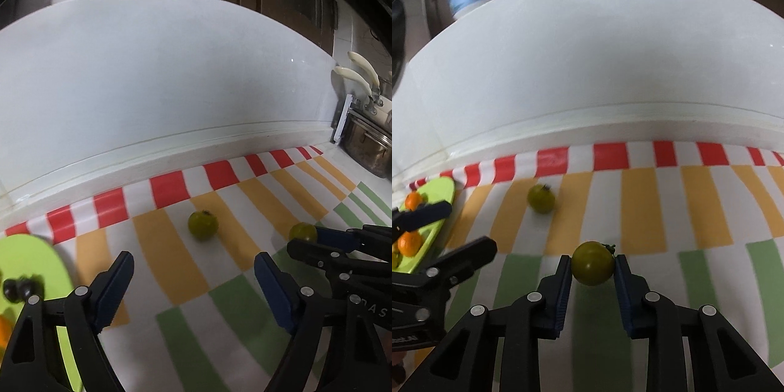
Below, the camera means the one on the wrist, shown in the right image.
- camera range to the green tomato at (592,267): 10 centimetres
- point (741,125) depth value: 19 centimetres
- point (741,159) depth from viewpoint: 19 centimetres
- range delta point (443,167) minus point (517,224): 9 centimetres
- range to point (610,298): 12 centimetres
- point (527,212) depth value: 19 centimetres
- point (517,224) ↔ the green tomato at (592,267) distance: 11 centimetres
